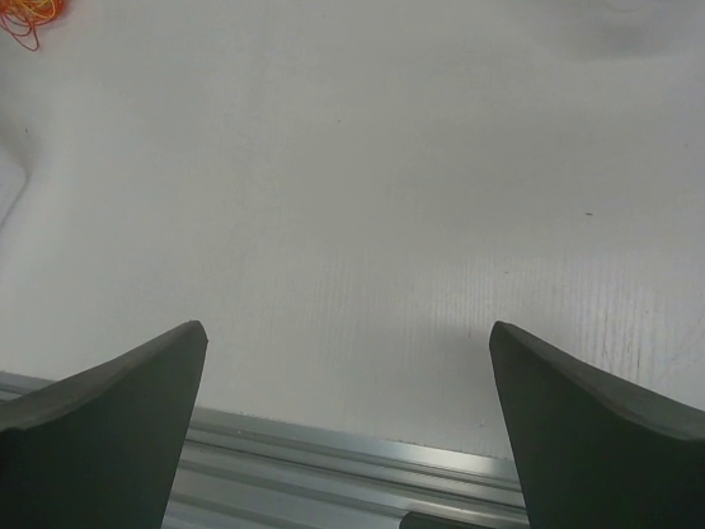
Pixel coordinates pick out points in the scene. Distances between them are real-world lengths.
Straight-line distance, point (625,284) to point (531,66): 18.6 cm.
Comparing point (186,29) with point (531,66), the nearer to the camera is point (531,66).
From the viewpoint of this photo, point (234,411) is 44.2 cm away.
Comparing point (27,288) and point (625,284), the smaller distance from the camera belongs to point (625,284).
